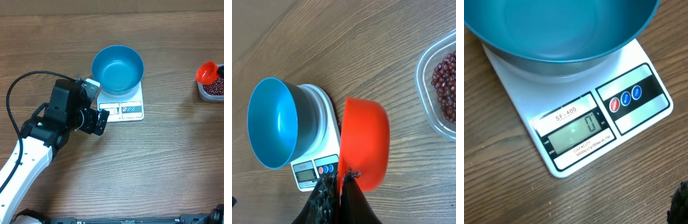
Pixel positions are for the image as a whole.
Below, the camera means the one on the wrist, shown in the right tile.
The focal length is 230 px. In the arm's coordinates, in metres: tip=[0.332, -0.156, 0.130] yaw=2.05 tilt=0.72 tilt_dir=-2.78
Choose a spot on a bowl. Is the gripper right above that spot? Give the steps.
Bowl: pixel (554, 24)
Spot straight below the gripper: (552, 186)
Gap right in the picture ~ -0.005 m
Gap up in the picture ~ 0.158 m
Picture right, in the arm's axes = (cos(yaw), sin(yaw)) = (cos(2.05), sin(2.05)) = (-0.461, 0.887)
Picture up, in the arm's axes = (-sin(yaw), cos(yaw)) = (-0.887, -0.461)
Move = gap right * picture right + gap up * picture up = -0.005 * (-0.461, 0.887) + 0.158 * (-0.887, -0.461) = (-0.138, -0.077) m
Target = tip + move = (0.332, -0.156) + (-0.138, -0.077) = (0.194, -0.233) m
Length of the move = sqrt((-0.138)**2 + (-0.077)**2) = 0.158 m
Lined up (within 0.02 m)? 0.158 >= 0.02, so no
